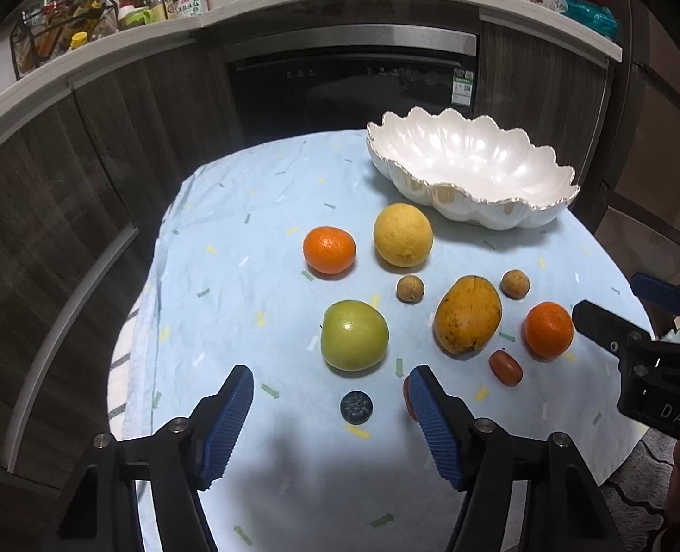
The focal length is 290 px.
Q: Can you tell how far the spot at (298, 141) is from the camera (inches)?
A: around 18.6 in
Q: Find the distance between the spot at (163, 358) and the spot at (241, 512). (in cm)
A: around 14.5 cm
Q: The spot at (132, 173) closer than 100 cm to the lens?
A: yes
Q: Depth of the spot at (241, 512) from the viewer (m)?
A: around 0.127 m
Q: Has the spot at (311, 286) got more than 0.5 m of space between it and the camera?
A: no
